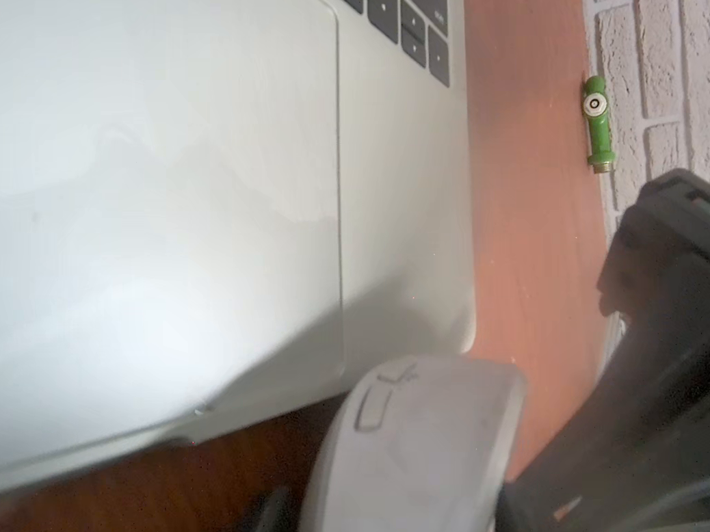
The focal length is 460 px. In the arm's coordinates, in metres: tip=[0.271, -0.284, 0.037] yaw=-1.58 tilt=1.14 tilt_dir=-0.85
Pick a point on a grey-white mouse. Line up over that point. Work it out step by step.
Grey-white mouse: at (412, 492)
Spot straight below the gripper: (308, 482)
Offset right in the picture ≈ -0.014 m, ignoring height (the point only appears right of the landing spot because of the viewpoint)
Offset up in the picture ≈ 0.007 m, ignoring height (the point only appears below the landing spot because of the viewpoint)
Picture right, in the arm's axes = (cos(yaw), sin(yaw)) = (cos(-1.58), sin(-1.58)) = (-0.009, -1.000)
Picture up, in the arm's axes = (-sin(yaw), cos(yaw)) = (1.000, -0.009)
Move = offset right × picture right + offset up × picture up = -0.014 × (-0.009, -1.000) + 0.007 × (1.000, -0.009) = (0.007, 0.014) m
Target = tip + move = (0.271, -0.284) + (0.007, 0.014) = (0.278, -0.270) m
Length of the move = √(0.007² + 0.014²) = 0.016 m
Lined up already (within 0.02 m)? 0.016 < 0.02, so yes
